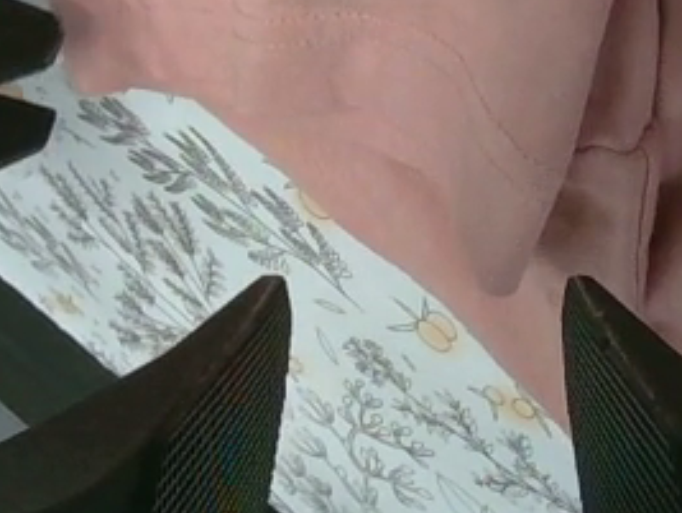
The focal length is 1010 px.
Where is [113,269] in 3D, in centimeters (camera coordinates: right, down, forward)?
(-8.1, 0.4, 37.1)

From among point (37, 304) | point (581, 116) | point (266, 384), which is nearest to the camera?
point (266, 384)

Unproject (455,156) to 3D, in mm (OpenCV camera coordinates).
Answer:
(22, -19, 191)

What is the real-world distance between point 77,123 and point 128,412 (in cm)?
24.6

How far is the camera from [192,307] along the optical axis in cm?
35.0

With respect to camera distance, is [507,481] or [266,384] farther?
[507,481]

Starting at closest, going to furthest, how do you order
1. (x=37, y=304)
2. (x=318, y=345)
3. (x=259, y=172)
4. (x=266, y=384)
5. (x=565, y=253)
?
(x=266, y=384) → (x=565, y=253) → (x=259, y=172) → (x=318, y=345) → (x=37, y=304)

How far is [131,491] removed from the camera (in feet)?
0.253

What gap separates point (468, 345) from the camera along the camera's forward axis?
264 millimetres

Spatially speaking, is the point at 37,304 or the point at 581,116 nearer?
the point at 581,116

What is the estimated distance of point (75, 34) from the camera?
0.264m

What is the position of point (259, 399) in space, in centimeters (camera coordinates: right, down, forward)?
(-1.0, 1.7, 12.6)

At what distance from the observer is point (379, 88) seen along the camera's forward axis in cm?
20.9

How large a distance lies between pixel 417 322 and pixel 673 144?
0.113m

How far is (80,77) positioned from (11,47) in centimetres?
5.1

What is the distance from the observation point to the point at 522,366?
222 mm

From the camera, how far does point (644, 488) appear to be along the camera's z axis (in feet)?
0.294

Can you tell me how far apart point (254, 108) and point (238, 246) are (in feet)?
0.254

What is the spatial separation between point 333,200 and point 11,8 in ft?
0.278

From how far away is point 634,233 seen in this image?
0.572 feet

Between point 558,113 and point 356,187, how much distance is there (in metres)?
0.084

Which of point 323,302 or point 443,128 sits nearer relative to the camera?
point 443,128

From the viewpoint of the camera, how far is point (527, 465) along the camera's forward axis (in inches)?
10.99
